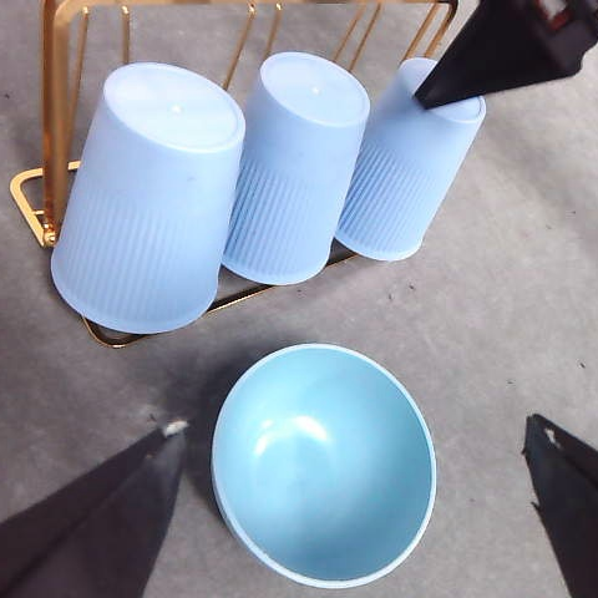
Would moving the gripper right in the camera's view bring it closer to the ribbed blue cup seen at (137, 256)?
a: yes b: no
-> b
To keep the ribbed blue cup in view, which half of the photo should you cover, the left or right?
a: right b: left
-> a
